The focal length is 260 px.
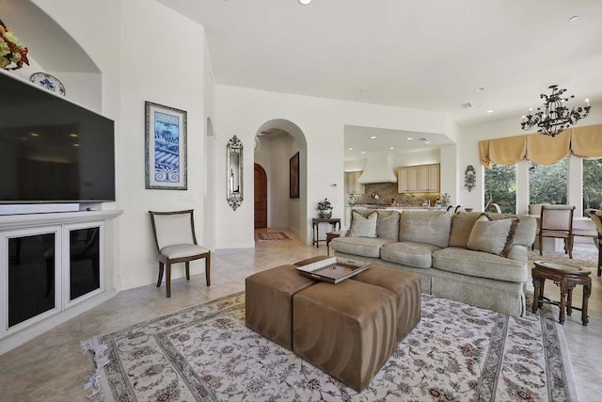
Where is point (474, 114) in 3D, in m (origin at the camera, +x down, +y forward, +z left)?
(-2.33, 6.87, -4.67)

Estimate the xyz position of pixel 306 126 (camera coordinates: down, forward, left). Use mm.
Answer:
(-1706, 5863, -119)

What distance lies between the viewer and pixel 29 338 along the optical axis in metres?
1.93

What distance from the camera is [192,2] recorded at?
10.1 feet

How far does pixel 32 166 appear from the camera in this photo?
201 centimetres

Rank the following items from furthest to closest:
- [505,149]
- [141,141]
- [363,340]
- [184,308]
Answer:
[505,149] → [141,141] → [184,308] → [363,340]

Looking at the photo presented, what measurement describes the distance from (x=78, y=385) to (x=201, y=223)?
231cm

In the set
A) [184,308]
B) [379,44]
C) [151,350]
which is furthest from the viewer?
[379,44]

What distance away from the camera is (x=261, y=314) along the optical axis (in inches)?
77.2

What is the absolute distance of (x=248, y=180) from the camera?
17.8 ft

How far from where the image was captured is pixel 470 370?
1578 mm

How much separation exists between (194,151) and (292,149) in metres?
4.19

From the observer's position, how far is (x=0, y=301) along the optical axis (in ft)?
5.83

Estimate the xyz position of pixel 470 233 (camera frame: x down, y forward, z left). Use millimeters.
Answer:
(372, 2969, -1974)

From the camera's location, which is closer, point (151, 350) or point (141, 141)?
point (151, 350)

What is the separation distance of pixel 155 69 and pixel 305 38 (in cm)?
209

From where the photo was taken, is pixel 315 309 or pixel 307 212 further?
pixel 307 212

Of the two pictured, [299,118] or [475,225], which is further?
[299,118]

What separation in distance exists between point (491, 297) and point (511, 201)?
21.8ft

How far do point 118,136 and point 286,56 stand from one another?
2.82 metres

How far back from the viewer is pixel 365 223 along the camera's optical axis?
12.6 ft

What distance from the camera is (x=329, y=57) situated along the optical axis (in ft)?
14.0

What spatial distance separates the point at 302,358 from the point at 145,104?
126 inches
